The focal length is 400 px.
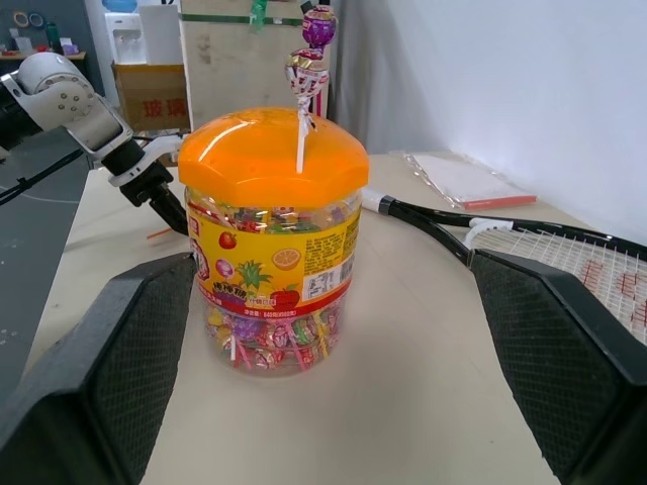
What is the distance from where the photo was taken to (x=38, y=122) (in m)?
0.362

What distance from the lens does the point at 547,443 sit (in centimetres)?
7.1

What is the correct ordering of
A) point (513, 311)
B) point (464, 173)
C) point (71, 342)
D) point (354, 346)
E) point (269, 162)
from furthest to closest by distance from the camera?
point (464, 173) > point (354, 346) > point (269, 162) > point (513, 311) > point (71, 342)

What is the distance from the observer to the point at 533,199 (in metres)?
0.755

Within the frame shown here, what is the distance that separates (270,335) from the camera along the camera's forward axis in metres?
0.316

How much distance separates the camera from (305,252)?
0.910 feet

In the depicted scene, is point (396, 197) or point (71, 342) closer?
point (71, 342)

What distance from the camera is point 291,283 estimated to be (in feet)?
0.939

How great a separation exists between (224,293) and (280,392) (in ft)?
0.346

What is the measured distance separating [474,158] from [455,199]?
27.4 cm

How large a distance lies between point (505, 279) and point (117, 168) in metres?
0.451

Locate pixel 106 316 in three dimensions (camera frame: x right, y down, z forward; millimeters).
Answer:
(-35, 13, 65)

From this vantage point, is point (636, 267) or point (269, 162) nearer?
point (269, 162)

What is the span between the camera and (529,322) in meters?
0.077

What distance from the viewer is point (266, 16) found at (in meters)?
1.027

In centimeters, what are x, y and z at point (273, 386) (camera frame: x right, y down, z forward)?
(-3.7, 12.6, 34.2)

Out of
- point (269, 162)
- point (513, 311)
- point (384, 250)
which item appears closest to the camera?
point (513, 311)

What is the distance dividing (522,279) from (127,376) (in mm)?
75

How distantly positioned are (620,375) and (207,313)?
0.321 meters

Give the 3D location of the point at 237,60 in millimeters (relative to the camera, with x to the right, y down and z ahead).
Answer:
(-214, -487, 1070)

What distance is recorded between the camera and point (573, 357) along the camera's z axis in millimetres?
65

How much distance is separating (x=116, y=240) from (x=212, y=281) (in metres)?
0.258
